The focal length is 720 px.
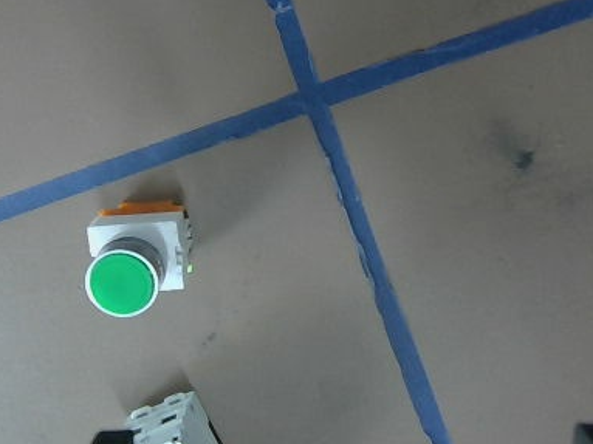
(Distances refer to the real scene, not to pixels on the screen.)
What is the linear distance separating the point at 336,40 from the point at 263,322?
0.13 metres

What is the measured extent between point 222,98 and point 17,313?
140mm

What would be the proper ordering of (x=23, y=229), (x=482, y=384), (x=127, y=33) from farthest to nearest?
(x=482, y=384)
(x=23, y=229)
(x=127, y=33)

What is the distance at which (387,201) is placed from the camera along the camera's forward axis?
322 mm

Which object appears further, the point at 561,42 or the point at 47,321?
the point at 47,321

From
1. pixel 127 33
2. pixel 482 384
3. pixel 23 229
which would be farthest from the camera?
pixel 482 384

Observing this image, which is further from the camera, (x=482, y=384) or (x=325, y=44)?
(x=482, y=384)

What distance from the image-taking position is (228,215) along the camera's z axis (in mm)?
323

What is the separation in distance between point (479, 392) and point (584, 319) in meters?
0.06

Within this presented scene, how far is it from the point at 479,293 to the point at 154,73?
17.8 centimetres

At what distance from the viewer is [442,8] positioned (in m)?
0.30

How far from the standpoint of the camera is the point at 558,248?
329 millimetres

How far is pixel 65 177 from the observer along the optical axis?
31.7 centimetres

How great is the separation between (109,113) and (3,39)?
5.3 cm

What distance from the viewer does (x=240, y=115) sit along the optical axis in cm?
31.0

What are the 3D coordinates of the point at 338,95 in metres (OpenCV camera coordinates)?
(0.018, -0.055, 0.307)

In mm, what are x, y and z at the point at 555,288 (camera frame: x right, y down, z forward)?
(120, 31, 335)

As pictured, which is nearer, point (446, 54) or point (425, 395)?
point (446, 54)

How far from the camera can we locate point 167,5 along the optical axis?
296 mm

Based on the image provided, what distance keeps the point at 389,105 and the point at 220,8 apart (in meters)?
0.08

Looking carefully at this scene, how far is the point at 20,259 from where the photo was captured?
328 millimetres

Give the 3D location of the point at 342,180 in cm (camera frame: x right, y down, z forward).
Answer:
(2.1, -1.9, 31.8)

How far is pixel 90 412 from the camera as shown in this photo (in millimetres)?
352
